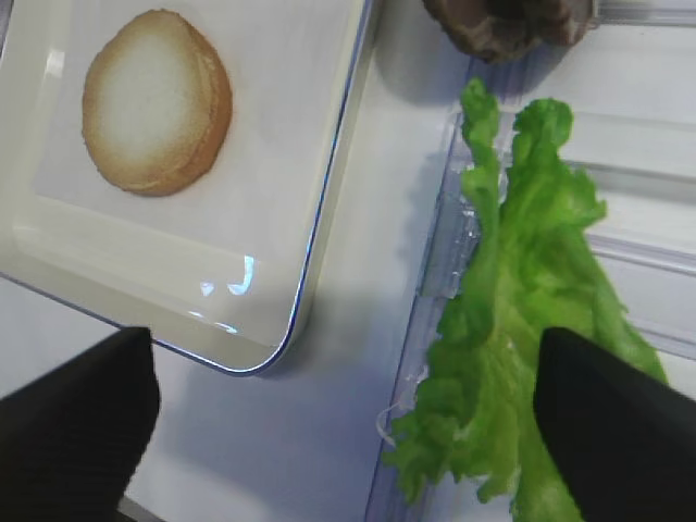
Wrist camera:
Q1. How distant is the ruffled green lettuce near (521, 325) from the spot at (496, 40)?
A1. 3.9in

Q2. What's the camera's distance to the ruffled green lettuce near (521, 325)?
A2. 5.1in

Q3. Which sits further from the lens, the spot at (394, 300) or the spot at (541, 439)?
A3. the spot at (394, 300)

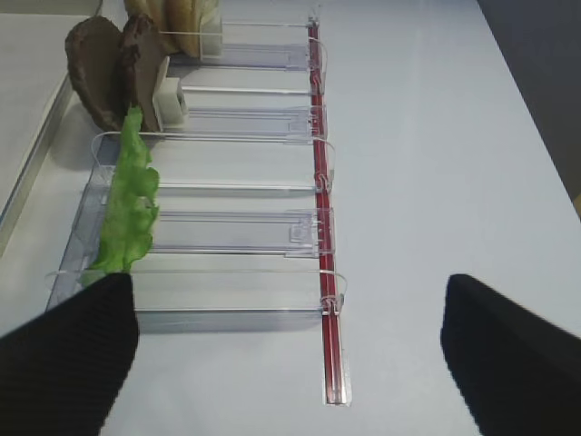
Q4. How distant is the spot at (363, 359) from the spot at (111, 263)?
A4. 6.4in

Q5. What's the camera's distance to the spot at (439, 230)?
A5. 13.5in

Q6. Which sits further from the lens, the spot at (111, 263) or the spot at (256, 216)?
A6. the spot at (256, 216)

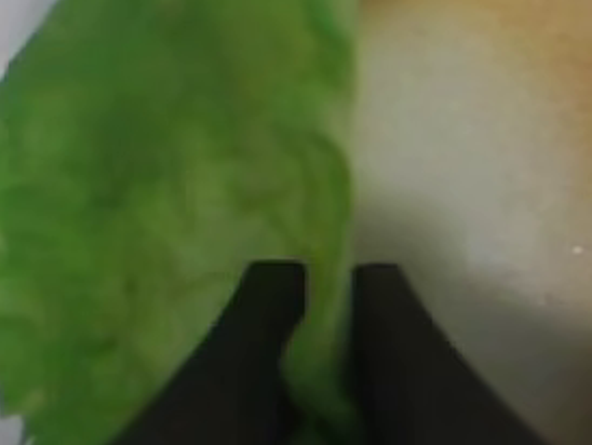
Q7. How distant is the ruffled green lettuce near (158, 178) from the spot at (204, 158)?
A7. 0.3in

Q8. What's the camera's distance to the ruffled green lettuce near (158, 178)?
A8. 5.8in

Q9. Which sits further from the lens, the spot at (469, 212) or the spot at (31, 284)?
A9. the spot at (31, 284)

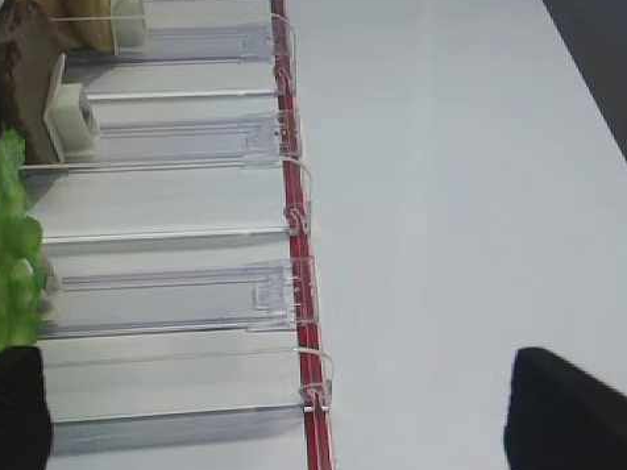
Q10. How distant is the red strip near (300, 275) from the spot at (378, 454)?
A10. 4.0in

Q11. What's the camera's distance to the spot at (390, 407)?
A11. 11.8in

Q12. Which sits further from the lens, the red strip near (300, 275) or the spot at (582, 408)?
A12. the red strip near (300, 275)

